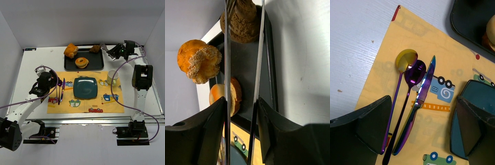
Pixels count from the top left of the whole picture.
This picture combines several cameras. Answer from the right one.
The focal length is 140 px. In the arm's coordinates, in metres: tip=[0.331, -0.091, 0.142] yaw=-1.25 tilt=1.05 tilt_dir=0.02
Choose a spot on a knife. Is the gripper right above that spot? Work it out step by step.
Knife: at (417, 106)
Where the gripper would land: (396, 97)
Offset right in the image ≈ 0.043 m
Offset up in the image ≈ -0.019 m
Image right, in the arm's axes = (cos(yaw), sin(yaw)) = (cos(-1.25), sin(-1.25)) = (0.315, -0.949)
Image up, in the arm's axes = (-sin(yaw), cos(yaw)) = (0.949, 0.315)
Move = offset right * image right + offset up * image up = 0.043 * (0.315, -0.949) + (-0.019) * (0.949, 0.315) = (-0.004, -0.047) m
Goal = tip + move = (0.331, -0.091) + (-0.004, -0.047) = (0.327, -0.138) m
Length of the move = sqrt((-0.004)^2 + (-0.047)^2) = 0.047 m
Lined up (within 0.02 m)? 0.047 >= 0.02, so no
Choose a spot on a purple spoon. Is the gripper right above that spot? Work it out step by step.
Purple spoon: at (410, 82)
Where the gripper would land: (396, 97)
Offset right in the image ≈ 0.025 m
Offset up in the image ≈ 0.030 m
Image right, in the arm's axes = (cos(yaw), sin(yaw)) = (cos(-1.25), sin(-1.25)) = (0.315, -0.949)
Image up, in the arm's axes = (-sin(yaw), cos(yaw)) = (0.949, 0.315)
Move = offset right * image right + offset up * image up = 0.025 * (0.315, -0.949) + 0.030 * (0.949, 0.315) = (0.036, -0.014) m
Goal = tip + move = (0.331, -0.091) + (0.036, -0.014) = (0.367, -0.105) m
Length of the move = sqrt(0.036^2 + (-0.014)^2) = 0.039 m
Lined up (within 0.02 m)? 0.039 >= 0.02, so no
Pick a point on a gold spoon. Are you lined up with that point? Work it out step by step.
Gold spoon: at (405, 59)
Where the gripper would land: (396, 97)
Offset right in the image ≈ 0.011 m
Offset up in the image ≈ 0.073 m
Image right, in the arm's axes = (cos(yaw), sin(yaw)) = (cos(-1.25), sin(-1.25)) = (0.315, -0.949)
Image up, in the arm's axes = (-sin(yaw), cos(yaw)) = (0.949, 0.315)
Move = offset right * image right + offset up * image up = 0.011 * (0.315, -0.949) + 0.073 * (0.949, 0.315) = (0.073, 0.013) m
Goal = tip + move = (0.331, -0.091) + (0.073, 0.013) = (0.404, -0.078) m
Length of the move = sqrt(0.073^2 + 0.013^2) = 0.074 m
Lined up (within 0.02 m)? 0.074 >= 0.02, so no
